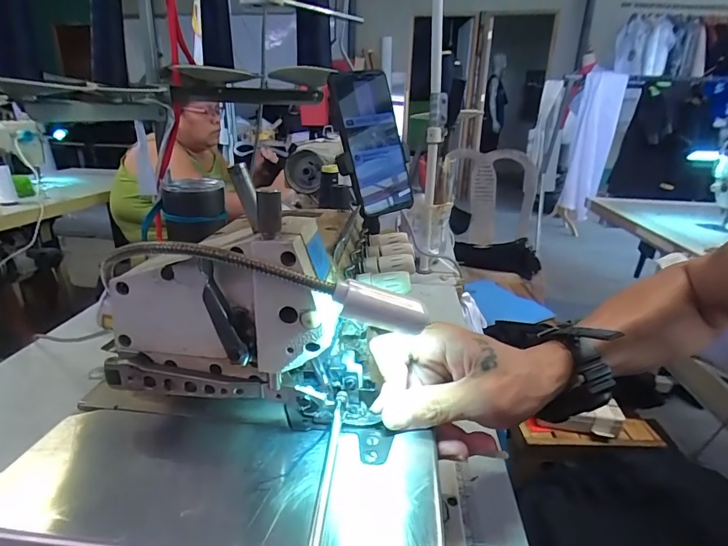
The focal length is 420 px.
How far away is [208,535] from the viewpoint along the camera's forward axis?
0.622 feet

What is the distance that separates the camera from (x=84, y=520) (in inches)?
7.60

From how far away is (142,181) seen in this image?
24.91 inches

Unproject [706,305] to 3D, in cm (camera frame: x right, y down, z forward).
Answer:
(29.1, 2.7, 35.9)

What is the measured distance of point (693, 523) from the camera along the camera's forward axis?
62.4 centimetres

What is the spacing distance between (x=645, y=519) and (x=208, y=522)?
720 mm

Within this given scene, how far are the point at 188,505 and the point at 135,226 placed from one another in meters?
1.37

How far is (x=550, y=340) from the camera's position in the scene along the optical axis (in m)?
0.31

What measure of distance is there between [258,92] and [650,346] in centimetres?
56.1

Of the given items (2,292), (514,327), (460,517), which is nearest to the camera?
(460,517)

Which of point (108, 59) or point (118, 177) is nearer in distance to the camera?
point (108, 59)

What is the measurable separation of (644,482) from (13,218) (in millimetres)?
1563

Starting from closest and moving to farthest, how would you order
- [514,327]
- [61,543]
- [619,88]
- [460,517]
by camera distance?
[61,543], [460,517], [514,327], [619,88]

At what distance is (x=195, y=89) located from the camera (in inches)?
23.98

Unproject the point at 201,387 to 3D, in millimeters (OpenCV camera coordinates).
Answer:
(-92, 65, 238)

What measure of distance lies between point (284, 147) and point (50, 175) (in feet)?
3.37

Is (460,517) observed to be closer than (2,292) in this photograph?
Yes

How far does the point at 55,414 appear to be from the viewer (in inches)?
15.20

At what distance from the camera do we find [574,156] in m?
2.38

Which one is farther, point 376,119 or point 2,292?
point 2,292

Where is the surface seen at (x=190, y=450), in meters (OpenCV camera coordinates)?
(-0.097, 0.100, 0.237)

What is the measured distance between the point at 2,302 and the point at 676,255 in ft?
7.03

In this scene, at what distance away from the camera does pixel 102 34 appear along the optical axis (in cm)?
49.3
